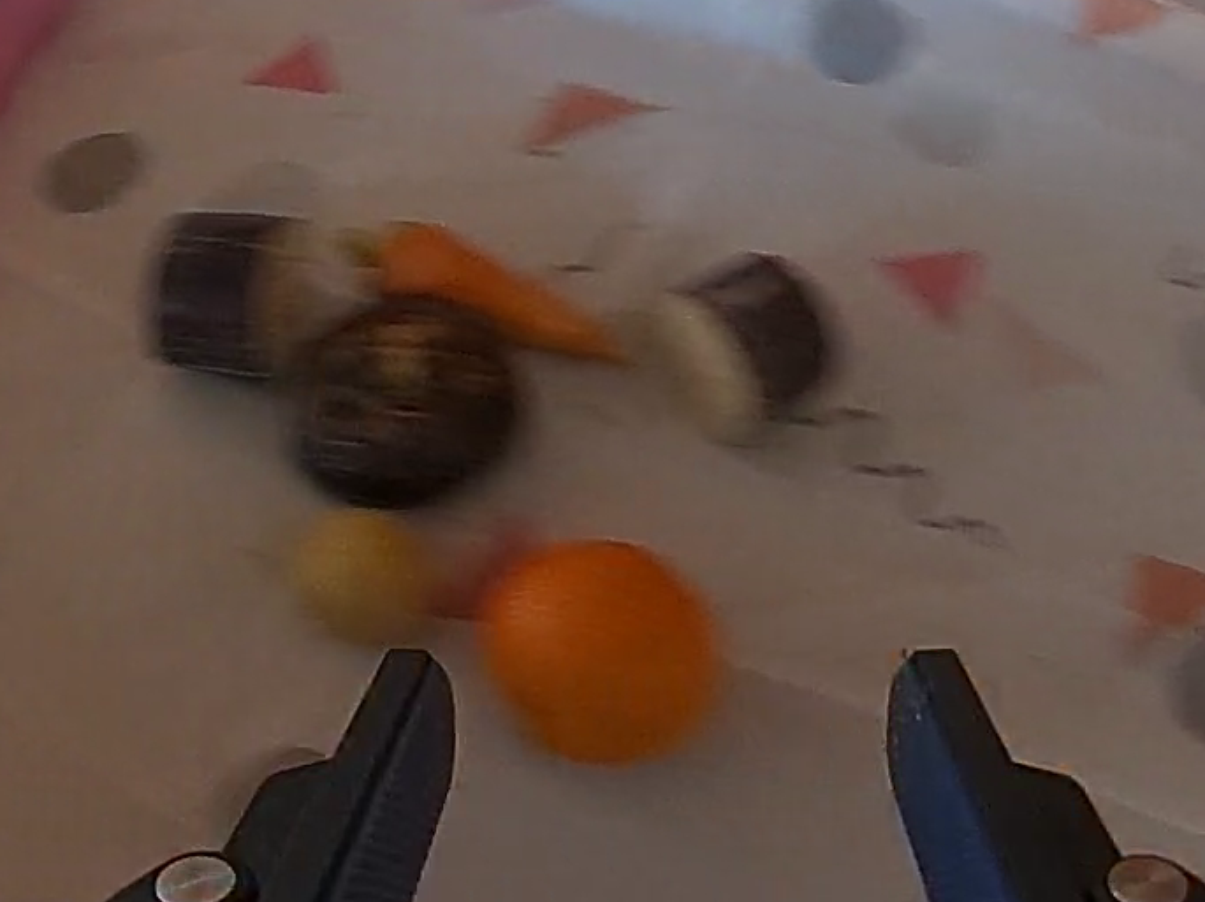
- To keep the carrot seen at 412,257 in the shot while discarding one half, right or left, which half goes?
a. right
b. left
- a
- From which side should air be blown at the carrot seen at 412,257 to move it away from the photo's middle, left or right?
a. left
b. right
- b
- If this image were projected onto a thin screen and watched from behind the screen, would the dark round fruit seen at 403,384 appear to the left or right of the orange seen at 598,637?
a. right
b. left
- a
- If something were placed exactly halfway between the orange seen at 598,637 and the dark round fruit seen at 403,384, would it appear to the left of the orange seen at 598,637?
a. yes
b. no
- a
